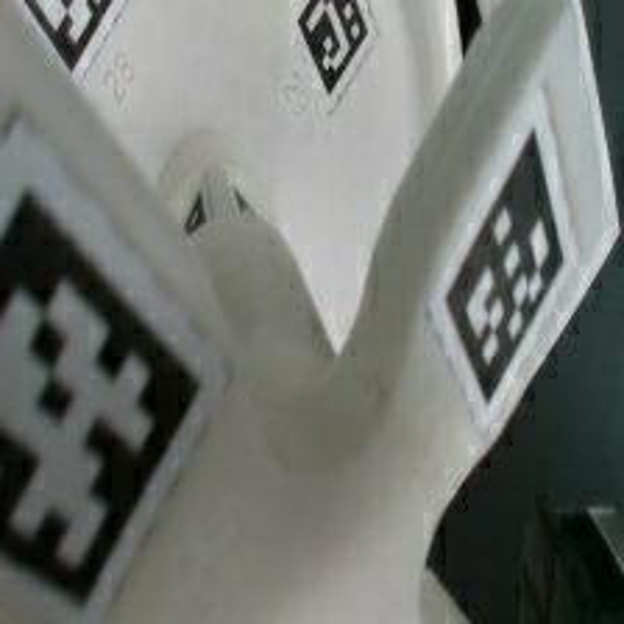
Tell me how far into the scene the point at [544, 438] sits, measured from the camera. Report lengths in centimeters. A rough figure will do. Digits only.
26
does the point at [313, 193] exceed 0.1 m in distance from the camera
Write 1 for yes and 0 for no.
1
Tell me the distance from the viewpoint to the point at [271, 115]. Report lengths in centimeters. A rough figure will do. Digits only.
16
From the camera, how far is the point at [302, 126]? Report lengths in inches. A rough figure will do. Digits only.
7
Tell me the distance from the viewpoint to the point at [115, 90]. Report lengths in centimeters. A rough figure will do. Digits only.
15
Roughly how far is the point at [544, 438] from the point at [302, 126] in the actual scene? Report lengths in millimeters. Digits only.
183
